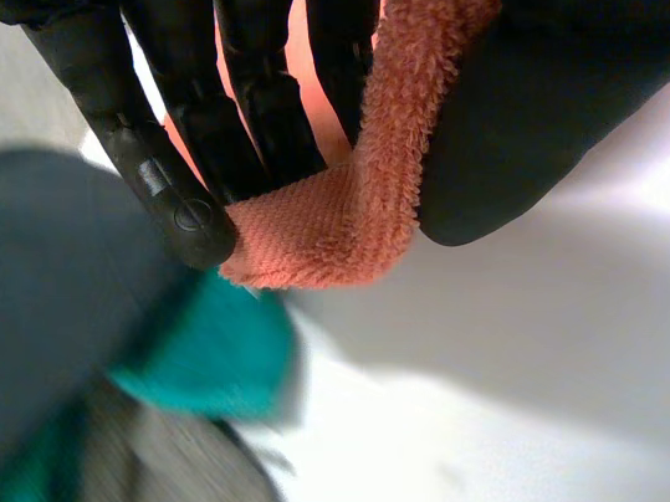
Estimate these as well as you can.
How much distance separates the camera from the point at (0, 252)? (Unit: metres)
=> approx. 0.209 m
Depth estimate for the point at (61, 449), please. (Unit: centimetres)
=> approx. 21.5 cm
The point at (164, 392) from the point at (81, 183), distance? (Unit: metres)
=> approx. 0.103 m
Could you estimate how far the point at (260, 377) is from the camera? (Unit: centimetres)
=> approx. 19.1 cm
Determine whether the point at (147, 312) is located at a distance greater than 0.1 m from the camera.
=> yes
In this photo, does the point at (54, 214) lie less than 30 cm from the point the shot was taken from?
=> yes
